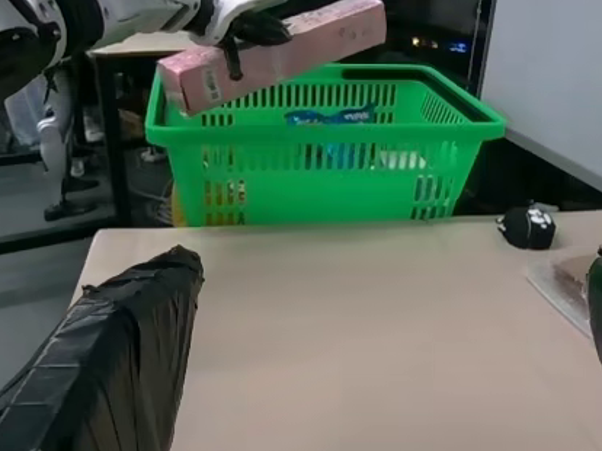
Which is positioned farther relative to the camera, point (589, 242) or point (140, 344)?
point (589, 242)

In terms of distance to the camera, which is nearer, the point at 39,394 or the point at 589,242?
the point at 39,394

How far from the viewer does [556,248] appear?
597mm

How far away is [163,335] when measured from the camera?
0.082 m

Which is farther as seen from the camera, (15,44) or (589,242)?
(589,242)

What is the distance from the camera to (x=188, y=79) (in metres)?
0.530

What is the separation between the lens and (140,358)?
0.073m

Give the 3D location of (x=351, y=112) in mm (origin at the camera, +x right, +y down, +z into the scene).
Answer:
(71, -157, 802)

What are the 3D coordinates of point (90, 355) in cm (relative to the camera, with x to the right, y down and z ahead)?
(-2.3, 1.5, 6.5)

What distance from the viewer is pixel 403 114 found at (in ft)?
2.705

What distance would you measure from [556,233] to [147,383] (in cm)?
62.7

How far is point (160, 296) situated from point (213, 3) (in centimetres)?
46.8

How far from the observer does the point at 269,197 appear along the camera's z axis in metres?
0.639

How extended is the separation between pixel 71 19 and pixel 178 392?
1.245ft

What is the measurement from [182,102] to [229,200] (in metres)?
0.130

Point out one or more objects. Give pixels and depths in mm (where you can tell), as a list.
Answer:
- bright green basket (327, 147)
- carton (282, 44): 550 mm

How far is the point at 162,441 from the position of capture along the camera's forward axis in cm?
8.2

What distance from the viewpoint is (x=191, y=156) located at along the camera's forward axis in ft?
1.917
